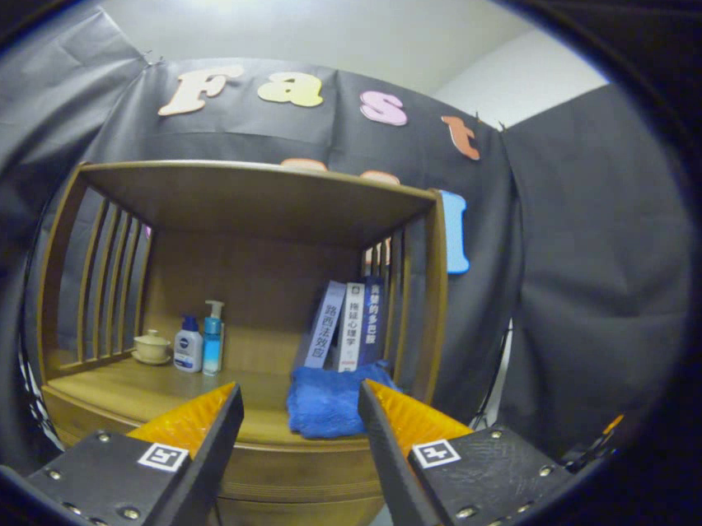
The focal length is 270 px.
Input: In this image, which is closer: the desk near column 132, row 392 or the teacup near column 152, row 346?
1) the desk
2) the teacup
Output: 1)
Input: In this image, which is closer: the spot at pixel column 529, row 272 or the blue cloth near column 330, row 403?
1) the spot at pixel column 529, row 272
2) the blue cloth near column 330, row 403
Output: 2)
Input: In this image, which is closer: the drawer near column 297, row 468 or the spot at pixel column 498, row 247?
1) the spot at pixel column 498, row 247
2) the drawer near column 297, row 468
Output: 2)
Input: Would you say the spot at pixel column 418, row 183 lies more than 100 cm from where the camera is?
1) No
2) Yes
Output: 1)
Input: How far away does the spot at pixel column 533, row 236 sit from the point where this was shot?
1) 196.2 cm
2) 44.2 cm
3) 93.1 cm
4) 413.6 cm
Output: 3)
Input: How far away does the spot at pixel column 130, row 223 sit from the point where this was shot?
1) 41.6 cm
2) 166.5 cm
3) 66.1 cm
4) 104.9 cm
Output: 1)
